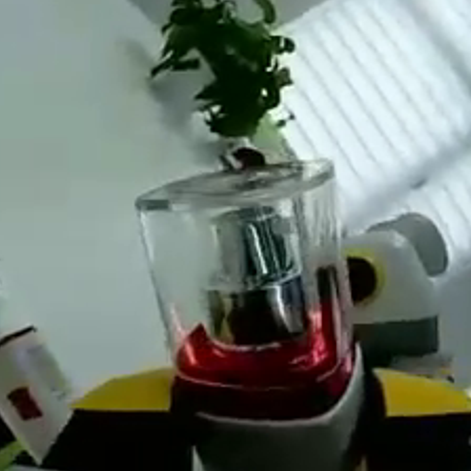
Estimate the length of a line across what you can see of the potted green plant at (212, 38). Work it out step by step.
True size ≈ 36.2 cm
Opposite edges: (173, 2), (281, 102)
Apparent size = √((281 − 173)² + (102 − 2)²) = 147 px
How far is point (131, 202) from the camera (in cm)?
47.4
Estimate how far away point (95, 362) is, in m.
0.254
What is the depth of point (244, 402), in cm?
8.1
